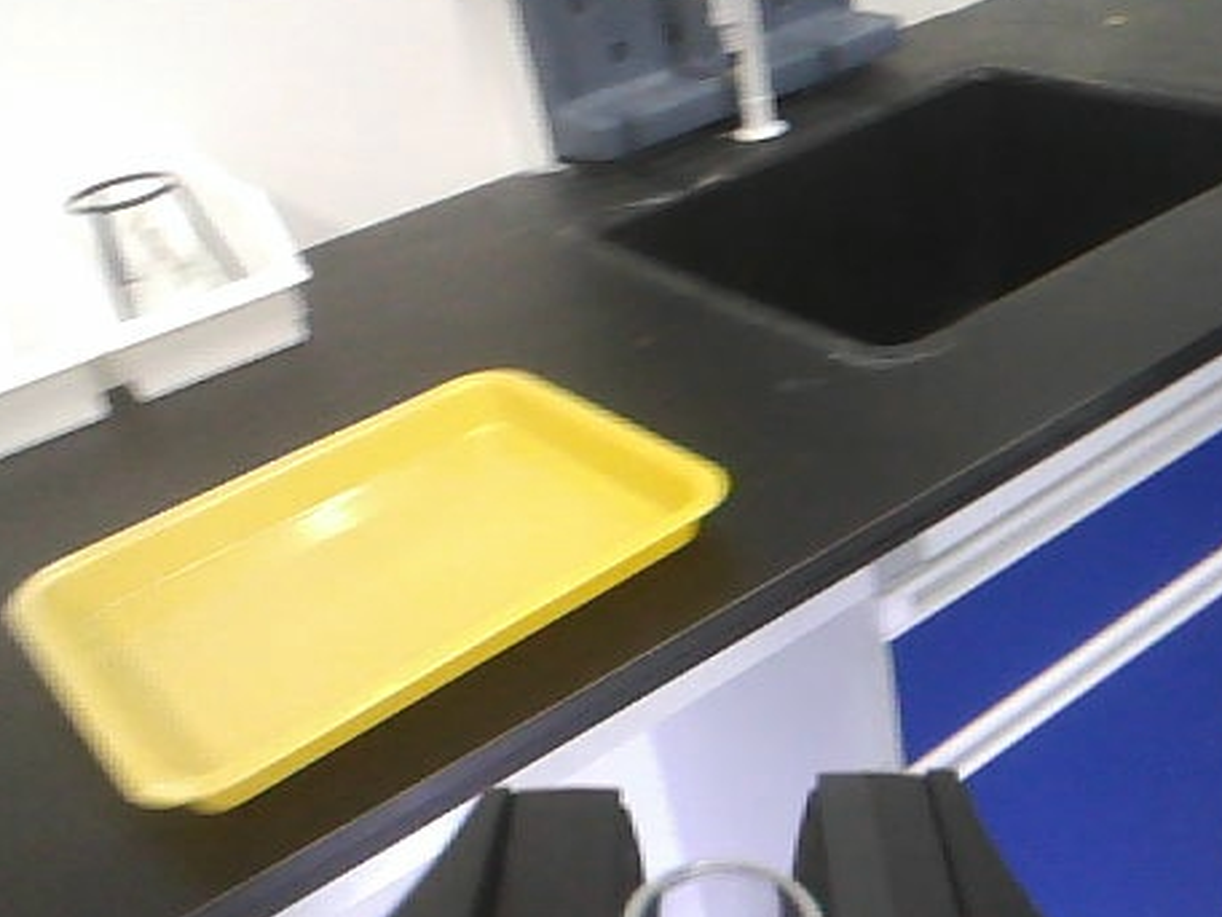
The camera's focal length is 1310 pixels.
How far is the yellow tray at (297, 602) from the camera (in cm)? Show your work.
True size ≈ 33.7 cm
Endpoints: (75, 721), (633, 423)
Apparent size = √((633 − 75)² + (721 − 423)²) = 633 px
Distance from the camera = focal length × true size ÷ apparent size = 1310 × 33.7 ÷ 633 = 69.7 cm
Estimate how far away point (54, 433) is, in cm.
97.1
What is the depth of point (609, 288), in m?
1.05
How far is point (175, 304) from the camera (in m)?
1.05
